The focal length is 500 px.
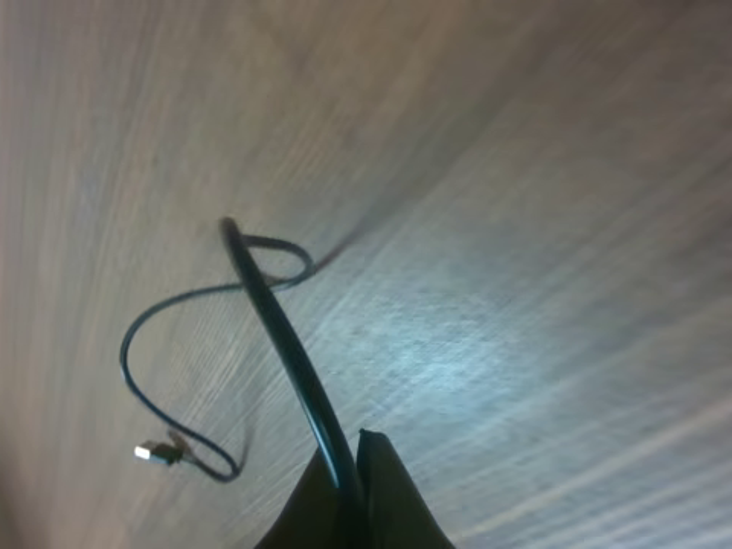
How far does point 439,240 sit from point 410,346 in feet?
0.136

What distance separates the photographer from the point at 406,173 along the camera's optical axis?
0.163 m

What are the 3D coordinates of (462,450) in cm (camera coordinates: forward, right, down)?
(17.1, 3.3, 6.1)

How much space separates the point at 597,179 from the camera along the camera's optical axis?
0.125 m

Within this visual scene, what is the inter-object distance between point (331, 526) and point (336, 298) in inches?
5.45

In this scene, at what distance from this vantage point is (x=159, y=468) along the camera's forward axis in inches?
13.92

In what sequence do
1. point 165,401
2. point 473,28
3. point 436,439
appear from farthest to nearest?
point 165,401 → point 436,439 → point 473,28

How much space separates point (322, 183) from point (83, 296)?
0.960ft

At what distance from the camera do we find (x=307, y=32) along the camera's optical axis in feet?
0.585

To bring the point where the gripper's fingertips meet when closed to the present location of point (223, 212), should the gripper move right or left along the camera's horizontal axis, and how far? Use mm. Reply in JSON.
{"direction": "left", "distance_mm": 67}

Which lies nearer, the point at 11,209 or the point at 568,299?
the point at 568,299

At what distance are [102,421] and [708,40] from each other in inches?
18.35

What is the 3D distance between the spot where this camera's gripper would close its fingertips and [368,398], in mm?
103

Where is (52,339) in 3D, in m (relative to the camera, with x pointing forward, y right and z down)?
(0.464, -0.298, 0.062)

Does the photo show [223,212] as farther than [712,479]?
Yes

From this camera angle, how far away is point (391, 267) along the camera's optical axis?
17.5 centimetres

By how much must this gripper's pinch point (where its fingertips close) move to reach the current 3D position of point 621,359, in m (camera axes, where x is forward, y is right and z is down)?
(0.036, 0.069, -0.012)

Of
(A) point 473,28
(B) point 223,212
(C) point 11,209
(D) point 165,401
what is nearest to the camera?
(A) point 473,28

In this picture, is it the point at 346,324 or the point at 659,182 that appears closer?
the point at 659,182

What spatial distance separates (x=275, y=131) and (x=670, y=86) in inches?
5.47

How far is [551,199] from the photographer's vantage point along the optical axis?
0.134 meters

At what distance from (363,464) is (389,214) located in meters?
0.106

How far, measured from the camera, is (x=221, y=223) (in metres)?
0.235

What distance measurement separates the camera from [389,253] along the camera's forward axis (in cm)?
17.5

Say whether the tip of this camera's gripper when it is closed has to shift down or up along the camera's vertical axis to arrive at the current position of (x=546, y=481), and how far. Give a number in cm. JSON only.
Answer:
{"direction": "down", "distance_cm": 2.9}

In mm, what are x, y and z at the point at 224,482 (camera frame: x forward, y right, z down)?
(292, -84, 124)

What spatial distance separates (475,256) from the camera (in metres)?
0.152
